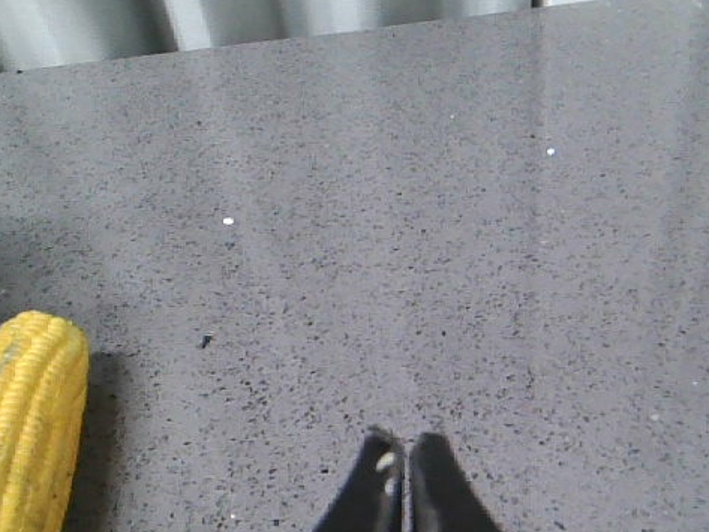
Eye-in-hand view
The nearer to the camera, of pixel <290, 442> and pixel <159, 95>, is pixel <290, 442>.
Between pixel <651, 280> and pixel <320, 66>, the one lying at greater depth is pixel <320, 66>.
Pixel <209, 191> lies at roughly 446 mm from the camera.
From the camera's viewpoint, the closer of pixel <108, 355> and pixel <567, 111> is pixel <108, 355>.
